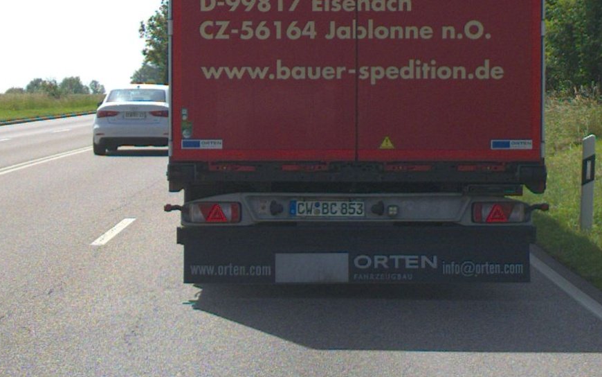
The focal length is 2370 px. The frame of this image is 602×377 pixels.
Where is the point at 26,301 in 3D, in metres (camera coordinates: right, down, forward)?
(-1.83, 0.75, 15.84)

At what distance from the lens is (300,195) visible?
1776 centimetres

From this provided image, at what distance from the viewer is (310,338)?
13.8 metres

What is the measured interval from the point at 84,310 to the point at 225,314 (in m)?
0.97

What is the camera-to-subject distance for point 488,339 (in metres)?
13.9

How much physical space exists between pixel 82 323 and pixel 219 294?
1900mm

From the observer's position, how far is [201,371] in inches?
482

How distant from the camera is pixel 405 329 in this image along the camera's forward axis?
47.0 ft

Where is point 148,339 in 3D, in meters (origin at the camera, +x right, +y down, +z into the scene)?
(-0.88, 0.86, 13.75)

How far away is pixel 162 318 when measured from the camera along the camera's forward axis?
15049mm

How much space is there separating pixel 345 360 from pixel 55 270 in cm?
600

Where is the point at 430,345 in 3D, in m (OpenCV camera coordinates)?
(0.73, 0.89, 13.57)

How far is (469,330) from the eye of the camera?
1437 cm

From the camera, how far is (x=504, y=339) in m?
13.9

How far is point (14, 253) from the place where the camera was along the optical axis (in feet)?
65.9

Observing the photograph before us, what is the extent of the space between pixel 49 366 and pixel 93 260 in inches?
273
